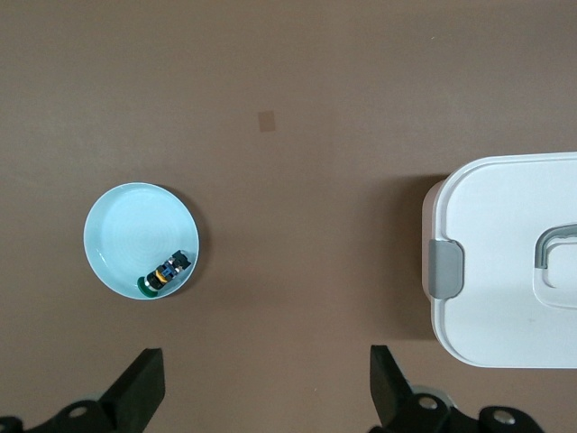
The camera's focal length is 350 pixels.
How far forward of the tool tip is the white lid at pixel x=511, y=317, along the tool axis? Looks like 21.2 cm.
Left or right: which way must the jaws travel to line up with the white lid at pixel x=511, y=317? Easy: right.
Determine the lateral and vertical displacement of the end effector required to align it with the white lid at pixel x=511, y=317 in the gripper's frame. Move 25.2 cm to the right and 6.4 cm down.
